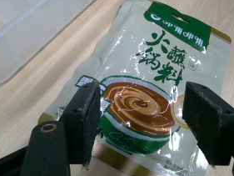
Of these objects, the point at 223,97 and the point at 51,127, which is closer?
the point at 51,127

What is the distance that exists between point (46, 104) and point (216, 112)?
120 millimetres

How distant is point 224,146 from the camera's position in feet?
0.230

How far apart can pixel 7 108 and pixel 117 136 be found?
0.085 metres

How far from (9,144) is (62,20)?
105 millimetres

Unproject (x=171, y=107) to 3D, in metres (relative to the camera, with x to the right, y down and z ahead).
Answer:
(0.045, 0.015, 0.144)

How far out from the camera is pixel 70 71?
0.159 m

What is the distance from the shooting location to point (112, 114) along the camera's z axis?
13.6 cm

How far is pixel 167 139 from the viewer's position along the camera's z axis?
13.5 cm

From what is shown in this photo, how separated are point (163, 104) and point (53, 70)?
98mm

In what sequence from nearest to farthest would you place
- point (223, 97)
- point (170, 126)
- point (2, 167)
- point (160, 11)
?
point (2, 167) → point (170, 126) → point (223, 97) → point (160, 11)

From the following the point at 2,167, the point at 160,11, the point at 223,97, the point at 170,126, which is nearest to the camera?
the point at 2,167

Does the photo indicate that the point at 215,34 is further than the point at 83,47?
Yes

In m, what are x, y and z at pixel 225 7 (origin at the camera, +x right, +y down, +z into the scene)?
(0.143, -0.106, 0.225)

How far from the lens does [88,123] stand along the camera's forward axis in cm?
7.8

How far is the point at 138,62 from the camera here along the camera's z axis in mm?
157

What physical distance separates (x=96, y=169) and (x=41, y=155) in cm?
8.3

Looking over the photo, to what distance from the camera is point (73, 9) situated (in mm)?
161

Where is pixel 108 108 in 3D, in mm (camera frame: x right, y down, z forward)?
(-6, 15, 138)

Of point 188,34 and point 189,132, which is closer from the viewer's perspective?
point 189,132

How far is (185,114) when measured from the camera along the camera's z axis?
103 millimetres

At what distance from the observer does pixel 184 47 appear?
17.6cm

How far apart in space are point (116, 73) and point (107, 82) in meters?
0.011
